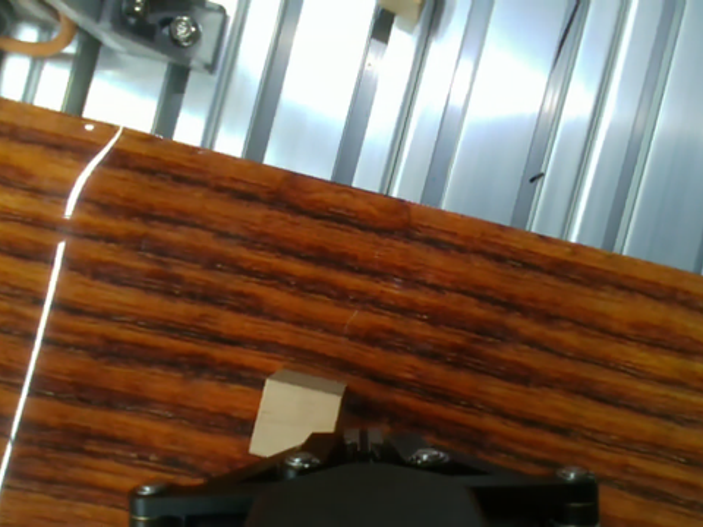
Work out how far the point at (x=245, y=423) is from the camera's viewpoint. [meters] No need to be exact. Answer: 0.29 m
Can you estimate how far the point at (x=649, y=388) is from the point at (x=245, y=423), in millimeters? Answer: 173 mm
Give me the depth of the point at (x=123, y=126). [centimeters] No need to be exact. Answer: 29 cm
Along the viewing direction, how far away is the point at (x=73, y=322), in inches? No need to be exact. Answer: 11 in
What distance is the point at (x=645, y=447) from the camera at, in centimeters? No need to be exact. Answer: 28 cm
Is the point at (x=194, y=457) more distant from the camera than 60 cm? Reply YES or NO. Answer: NO
